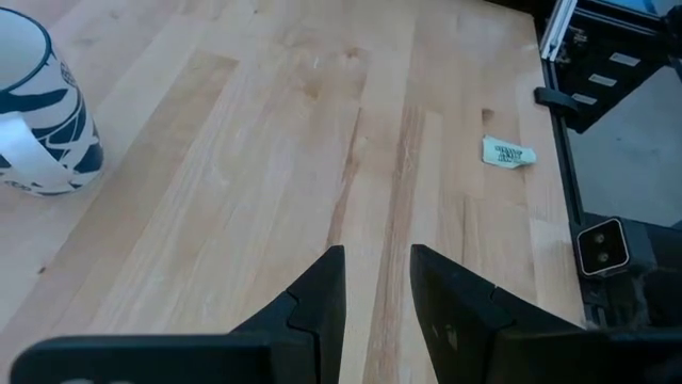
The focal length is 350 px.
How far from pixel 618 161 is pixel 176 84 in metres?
1.812

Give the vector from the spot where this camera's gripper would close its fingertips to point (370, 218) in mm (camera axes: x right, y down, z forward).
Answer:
(14, 1, 200)

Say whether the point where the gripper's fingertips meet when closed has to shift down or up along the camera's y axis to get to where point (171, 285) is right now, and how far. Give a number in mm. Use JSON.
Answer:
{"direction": "down", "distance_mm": 47}

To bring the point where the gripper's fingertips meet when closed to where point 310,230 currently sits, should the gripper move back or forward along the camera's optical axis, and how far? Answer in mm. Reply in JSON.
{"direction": "forward", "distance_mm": 184}

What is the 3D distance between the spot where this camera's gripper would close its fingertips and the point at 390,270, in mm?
186

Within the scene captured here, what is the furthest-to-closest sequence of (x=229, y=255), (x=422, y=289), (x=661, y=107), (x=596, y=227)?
(x=661, y=107), (x=596, y=227), (x=229, y=255), (x=422, y=289)

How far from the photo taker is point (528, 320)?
0.198 feet

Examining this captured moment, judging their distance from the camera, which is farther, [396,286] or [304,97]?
[304,97]

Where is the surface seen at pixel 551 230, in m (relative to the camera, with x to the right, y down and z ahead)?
(0.206, 0.035, 0.341)

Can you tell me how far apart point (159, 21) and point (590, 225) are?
49.8cm

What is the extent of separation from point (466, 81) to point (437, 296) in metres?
0.413

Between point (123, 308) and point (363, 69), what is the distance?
0.337m

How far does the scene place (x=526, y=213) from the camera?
1.135 ft

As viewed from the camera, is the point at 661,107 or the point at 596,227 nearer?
the point at 596,227

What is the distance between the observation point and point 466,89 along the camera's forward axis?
0.428 metres

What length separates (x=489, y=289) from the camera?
7.4cm

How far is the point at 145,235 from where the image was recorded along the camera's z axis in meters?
0.266

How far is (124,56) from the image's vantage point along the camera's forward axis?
35.3 centimetres

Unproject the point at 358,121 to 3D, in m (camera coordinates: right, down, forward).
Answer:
(0.016, -0.079, 0.367)

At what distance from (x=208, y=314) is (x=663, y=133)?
2233 mm

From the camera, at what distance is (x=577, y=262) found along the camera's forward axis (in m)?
0.322

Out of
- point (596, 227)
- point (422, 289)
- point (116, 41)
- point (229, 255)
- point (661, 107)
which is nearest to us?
point (422, 289)

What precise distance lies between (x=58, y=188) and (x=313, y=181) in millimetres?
197

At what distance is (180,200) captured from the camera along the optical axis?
28.6 centimetres

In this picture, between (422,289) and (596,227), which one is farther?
(596,227)

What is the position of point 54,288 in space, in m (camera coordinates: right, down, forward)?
(-0.200, 0.064, 0.236)

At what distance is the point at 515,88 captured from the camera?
448 mm
